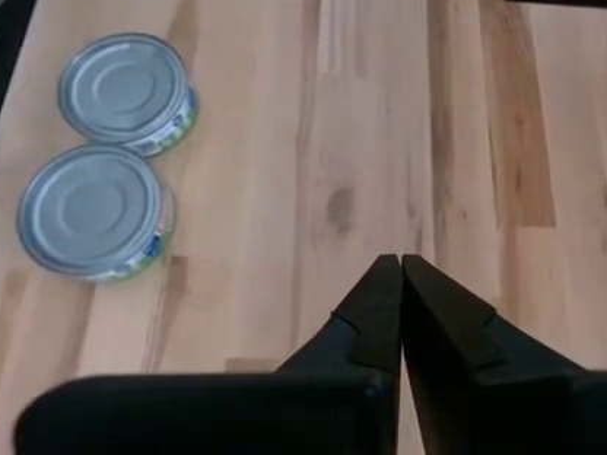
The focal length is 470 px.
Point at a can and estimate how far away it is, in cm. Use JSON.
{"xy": [129, 105], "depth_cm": 31.6}
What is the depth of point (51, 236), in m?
0.28
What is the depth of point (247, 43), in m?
0.38
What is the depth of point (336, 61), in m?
0.38
